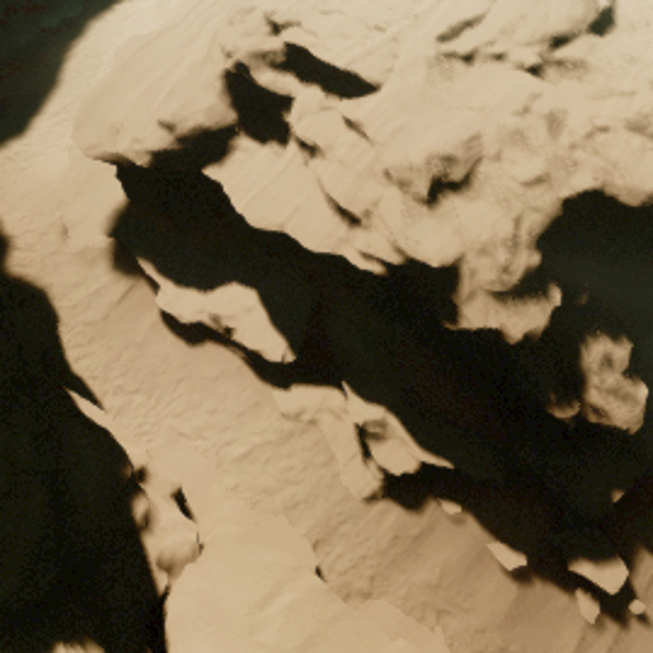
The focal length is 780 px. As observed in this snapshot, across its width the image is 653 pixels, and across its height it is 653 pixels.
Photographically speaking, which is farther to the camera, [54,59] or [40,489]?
[54,59]

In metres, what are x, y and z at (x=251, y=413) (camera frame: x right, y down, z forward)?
(-1.90, 1.95, 18.71)

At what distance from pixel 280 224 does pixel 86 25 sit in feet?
54.3

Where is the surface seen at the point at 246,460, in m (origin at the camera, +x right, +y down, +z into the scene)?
(-1.94, 2.88, 17.98)

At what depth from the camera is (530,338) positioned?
17.6 m

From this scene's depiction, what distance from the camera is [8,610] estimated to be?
33.7 ft

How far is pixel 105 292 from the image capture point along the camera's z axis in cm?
2015

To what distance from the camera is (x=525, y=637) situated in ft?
57.3

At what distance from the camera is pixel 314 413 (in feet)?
61.6

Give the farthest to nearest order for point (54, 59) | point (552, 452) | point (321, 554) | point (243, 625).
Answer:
point (54, 59)
point (552, 452)
point (321, 554)
point (243, 625)

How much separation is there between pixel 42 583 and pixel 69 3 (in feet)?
83.9

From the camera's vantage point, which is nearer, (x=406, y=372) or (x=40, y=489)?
(x=40, y=489)

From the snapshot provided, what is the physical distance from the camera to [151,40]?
20962 millimetres

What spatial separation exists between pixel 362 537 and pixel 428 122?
30.1 feet

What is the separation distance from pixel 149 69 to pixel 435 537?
1355 cm

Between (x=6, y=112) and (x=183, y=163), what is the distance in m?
10.3

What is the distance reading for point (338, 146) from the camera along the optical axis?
18.3 m

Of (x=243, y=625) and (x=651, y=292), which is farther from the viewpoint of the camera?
(x=651, y=292)

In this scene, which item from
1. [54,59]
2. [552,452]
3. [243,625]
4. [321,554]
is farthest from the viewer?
[54,59]

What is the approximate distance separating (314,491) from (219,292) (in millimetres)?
5316

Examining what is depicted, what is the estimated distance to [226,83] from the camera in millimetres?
19444

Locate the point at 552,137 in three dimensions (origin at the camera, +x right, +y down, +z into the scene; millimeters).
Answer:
(4984, -4455, 18745)

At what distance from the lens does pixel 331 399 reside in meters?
18.7
